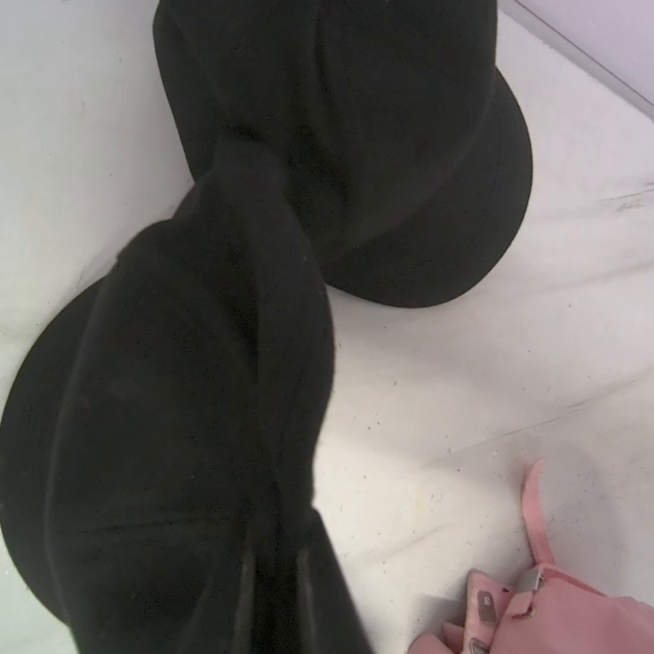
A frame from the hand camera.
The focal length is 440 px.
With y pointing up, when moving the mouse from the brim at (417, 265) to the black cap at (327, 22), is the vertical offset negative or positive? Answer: positive
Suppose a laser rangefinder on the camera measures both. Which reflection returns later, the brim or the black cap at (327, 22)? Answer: the brim
